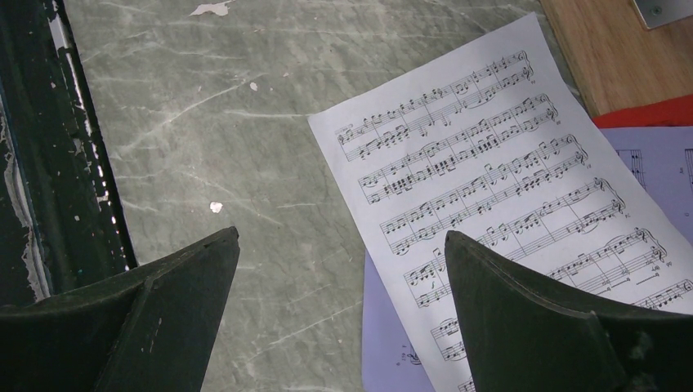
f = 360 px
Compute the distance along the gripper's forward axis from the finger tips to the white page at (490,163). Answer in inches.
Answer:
4.9 inches more.
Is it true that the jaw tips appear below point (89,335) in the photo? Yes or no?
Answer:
No.
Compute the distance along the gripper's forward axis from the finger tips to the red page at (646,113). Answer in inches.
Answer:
6.1 inches more.
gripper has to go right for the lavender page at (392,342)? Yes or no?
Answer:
yes
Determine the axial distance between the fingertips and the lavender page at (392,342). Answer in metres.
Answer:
Something like 0.006 metres.
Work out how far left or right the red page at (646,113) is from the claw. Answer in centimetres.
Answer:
I'd say 24.4 centimetres to the right.
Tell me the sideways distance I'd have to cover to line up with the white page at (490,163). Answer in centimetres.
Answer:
It comes to 11.7 centimetres to the right.
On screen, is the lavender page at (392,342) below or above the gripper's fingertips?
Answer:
In the photo, the lavender page at (392,342) is below the gripper's fingertips.
